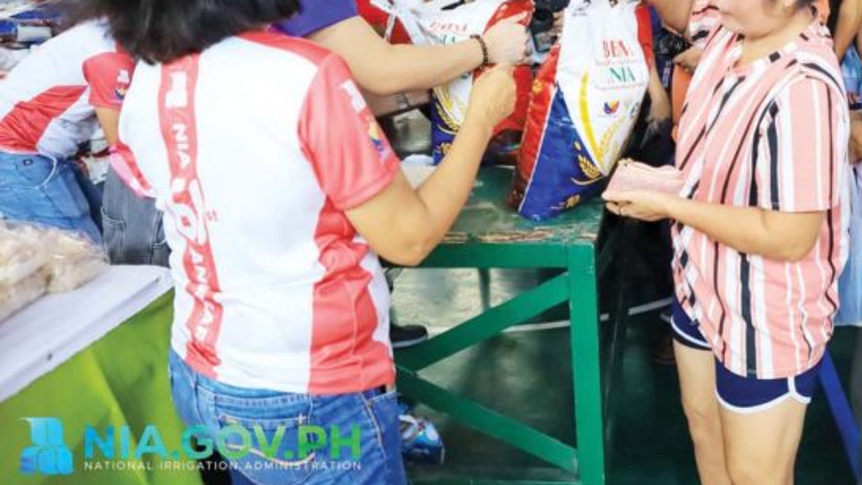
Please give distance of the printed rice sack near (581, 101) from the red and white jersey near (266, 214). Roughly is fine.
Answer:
2 ft
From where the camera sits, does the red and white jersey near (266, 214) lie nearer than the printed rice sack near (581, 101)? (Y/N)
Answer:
Y
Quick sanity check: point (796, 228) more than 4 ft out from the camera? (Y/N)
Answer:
Y
